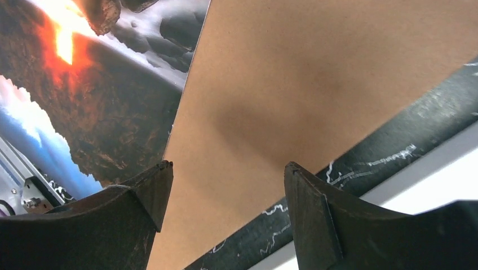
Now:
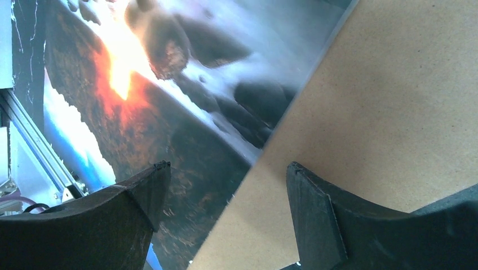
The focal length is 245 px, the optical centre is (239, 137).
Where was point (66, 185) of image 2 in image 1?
[26, 177]
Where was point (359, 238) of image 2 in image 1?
on the gripper
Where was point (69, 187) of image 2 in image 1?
[30, 179]
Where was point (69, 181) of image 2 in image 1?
[30, 173]
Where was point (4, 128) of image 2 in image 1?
out of view
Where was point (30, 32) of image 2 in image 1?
out of view
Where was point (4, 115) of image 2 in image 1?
out of view
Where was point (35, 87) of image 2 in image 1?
out of view
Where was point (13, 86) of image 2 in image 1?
out of view
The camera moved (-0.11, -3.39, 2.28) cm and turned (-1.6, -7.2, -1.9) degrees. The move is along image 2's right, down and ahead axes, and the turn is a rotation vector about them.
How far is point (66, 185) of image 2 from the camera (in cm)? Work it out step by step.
In image 1: (26, 177)
Lens distortion: small
Without the rotation = (26, 177) rotated by (1.6, 7.2, 1.9) degrees = (75, 161)
Parallax in y = 161 − 185 = -24 px
Pixels from centre = 161 − 137 = 24 px
Depth = (focal length × move down − pixels from centre × move ahead) / parallax = (245 × (-3.39) − 24 × 2.28) / (-24) = (-830.55 − 54.72) / (-24) = -885.27 / (-24) = 36.9 cm
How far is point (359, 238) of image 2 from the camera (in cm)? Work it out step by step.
In image 1: it moves with the camera, so can't triangulate
Depth ≈ 6.1 cm
